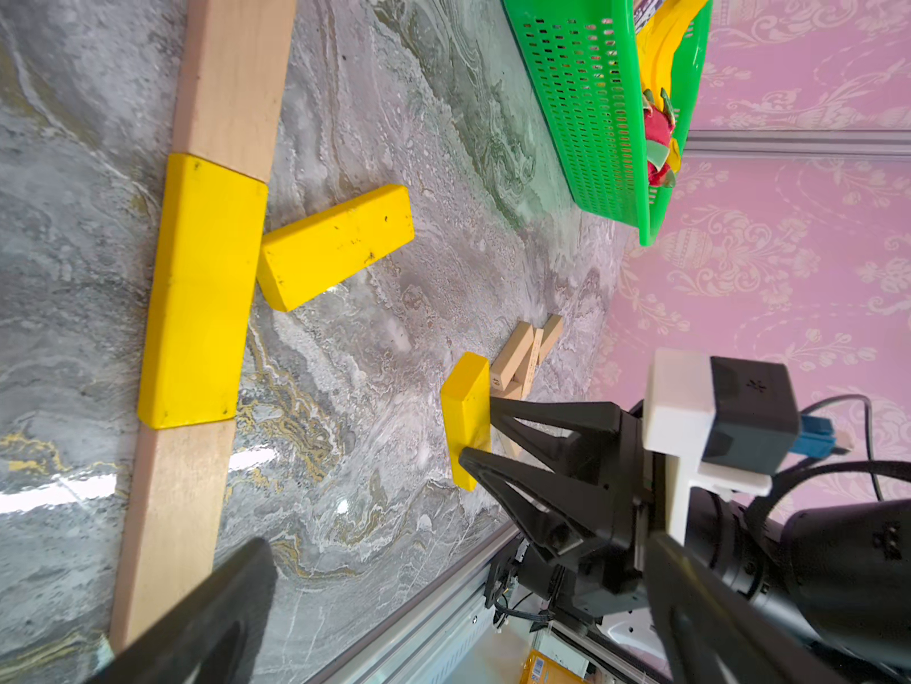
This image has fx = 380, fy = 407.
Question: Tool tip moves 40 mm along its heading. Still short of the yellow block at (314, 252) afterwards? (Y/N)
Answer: Y

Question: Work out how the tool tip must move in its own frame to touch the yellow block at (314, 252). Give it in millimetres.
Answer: left 66 mm, then up 41 mm, then forward 109 mm

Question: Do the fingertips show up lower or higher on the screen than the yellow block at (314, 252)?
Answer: lower

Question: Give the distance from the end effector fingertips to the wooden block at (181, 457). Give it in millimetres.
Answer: 118 mm

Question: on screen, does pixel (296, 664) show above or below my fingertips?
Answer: below

